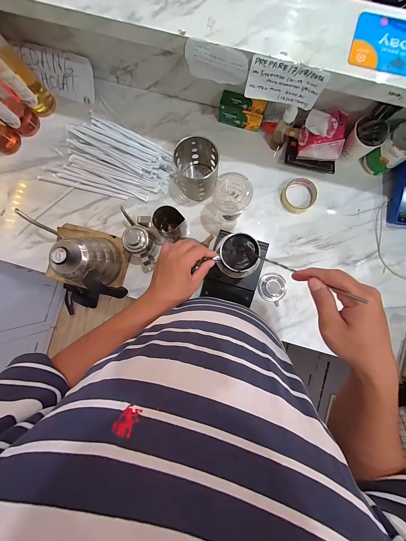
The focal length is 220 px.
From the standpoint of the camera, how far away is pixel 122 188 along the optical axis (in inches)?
23.71

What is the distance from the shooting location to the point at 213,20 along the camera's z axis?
36.5 centimetres

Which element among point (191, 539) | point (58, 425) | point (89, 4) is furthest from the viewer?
point (89, 4)

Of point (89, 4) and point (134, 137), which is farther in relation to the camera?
point (134, 137)

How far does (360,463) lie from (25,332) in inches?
56.79

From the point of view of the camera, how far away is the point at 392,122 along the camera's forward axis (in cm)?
49.3

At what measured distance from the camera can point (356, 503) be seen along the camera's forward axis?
0.555 ft

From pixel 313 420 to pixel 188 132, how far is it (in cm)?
66.7

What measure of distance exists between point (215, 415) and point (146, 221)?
0.480 m

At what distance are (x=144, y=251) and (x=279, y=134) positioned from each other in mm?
443

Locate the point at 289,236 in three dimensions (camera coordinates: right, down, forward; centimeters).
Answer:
(23.1, -9.0, 59.5)

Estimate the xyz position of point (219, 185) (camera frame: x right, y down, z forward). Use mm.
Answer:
(34, -182, 478)

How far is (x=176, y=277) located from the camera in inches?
15.00

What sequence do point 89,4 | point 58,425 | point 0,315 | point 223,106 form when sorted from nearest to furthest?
point 58,425, point 89,4, point 223,106, point 0,315

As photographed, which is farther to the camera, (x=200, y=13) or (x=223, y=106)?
(x=223, y=106)

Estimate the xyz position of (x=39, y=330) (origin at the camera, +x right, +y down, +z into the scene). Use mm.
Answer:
(-933, 343, 1276)

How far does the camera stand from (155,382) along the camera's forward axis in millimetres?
207

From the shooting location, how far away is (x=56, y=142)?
2.048 ft

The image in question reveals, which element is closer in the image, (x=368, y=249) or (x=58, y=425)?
(x=58, y=425)

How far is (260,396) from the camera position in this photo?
0.222m

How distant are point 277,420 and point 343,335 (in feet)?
0.404

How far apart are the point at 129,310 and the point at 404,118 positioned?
0.698 meters

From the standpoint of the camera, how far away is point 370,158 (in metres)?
0.562
